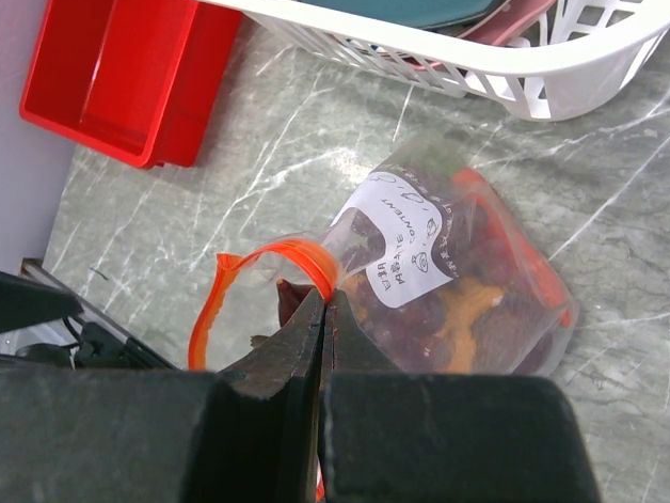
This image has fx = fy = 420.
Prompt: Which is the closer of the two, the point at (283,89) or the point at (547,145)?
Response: Looks like the point at (547,145).

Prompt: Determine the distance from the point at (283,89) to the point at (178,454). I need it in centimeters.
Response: ~48.0 cm

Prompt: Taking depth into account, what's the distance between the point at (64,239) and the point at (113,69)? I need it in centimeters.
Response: Estimated: 26.6 cm.

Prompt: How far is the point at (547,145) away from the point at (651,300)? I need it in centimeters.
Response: Close to 14.1 cm.

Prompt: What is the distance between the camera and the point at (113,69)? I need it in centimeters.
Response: 60.9 cm, roughly.

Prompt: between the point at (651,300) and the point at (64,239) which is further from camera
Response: The point at (64,239) is the farther one.

